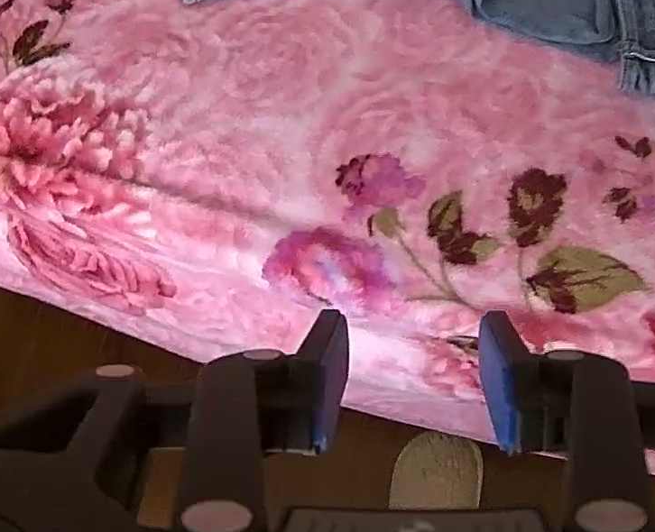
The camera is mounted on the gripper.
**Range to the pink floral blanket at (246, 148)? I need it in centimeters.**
Approximately 52.8 cm.

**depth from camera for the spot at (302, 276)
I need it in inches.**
Depth: 19.9 in.

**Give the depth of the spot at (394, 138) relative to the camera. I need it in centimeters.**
The spot at (394, 138) sits about 51.3 cm away.

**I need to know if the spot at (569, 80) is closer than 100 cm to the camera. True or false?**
True.

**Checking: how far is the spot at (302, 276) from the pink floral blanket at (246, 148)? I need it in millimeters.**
approx 110 mm

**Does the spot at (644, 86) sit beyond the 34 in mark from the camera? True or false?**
False.

